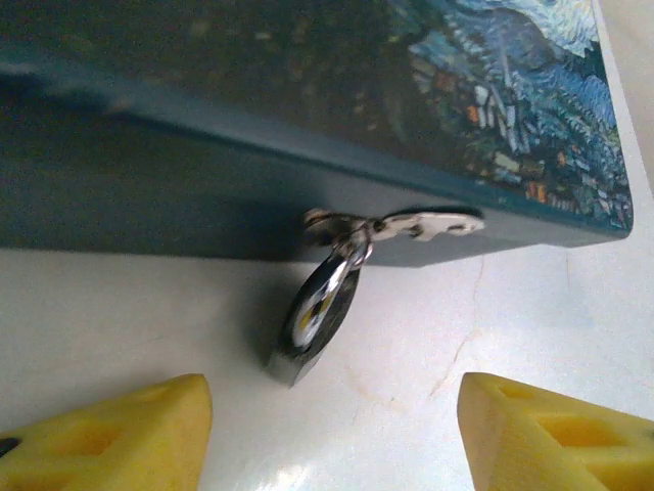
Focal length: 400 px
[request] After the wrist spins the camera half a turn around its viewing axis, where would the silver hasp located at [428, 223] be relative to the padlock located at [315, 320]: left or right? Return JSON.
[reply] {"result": "left"}
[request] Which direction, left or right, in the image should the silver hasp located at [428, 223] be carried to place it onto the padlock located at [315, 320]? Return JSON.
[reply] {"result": "left"}
